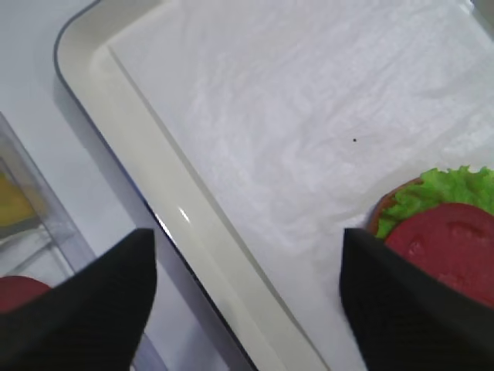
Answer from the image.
Gripper needs to go left or right to reach the tomato slice at (451, 251)? right
What's the along-axis gap between the gripper tips and the tomato slice at (451, 251) (meters)? 0.072 m
